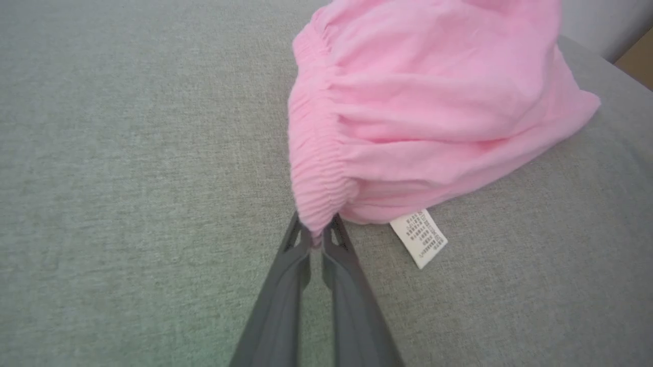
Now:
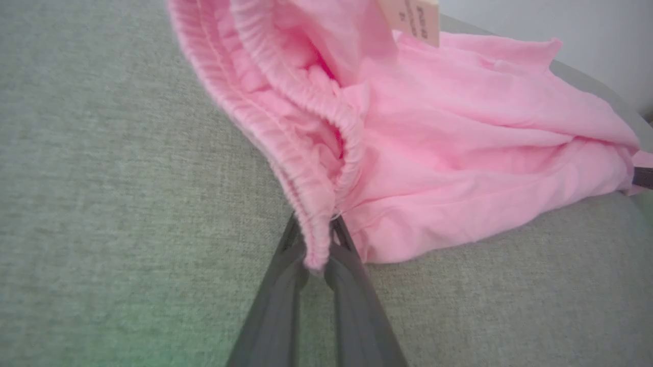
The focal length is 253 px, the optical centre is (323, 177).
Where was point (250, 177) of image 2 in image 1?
[257, 155]
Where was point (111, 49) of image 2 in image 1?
[133, 89]
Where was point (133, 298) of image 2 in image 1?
[195, 244]
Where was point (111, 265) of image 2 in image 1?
[175, 226]
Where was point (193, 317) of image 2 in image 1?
[238, 249]
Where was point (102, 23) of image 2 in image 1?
[119, 73]
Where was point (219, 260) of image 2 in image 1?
[247, 211]
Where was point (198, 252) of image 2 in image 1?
[232, 208]
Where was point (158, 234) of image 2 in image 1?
[202, 201]
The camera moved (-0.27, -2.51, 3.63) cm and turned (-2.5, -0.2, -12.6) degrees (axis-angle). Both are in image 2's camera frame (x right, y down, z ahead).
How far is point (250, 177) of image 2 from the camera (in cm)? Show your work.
Match in image 1: (257, 155)
Lens distortion: small
Without the rotation = (257, 155) rotated by (2.5, 0.2, 12.6) degrees = (265, 130)
Shift in y = 130 - 177 = -47 px
Pixels from centre = 130 - 177 = -47 px
Depth = (focal length · move down - pixels from centre · move ahead) / shift = (253 · (-2.51) - (-47) · 3.63) / (-47) = (-635.03 - (-170.61)) / (-47) = -464.42 / (-47) = 9.9 cm
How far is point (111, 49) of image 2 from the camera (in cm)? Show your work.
Match in image 1: (133, 89)
Lens distortion: too large to triangulate
Depth ≈ 11.4 cm
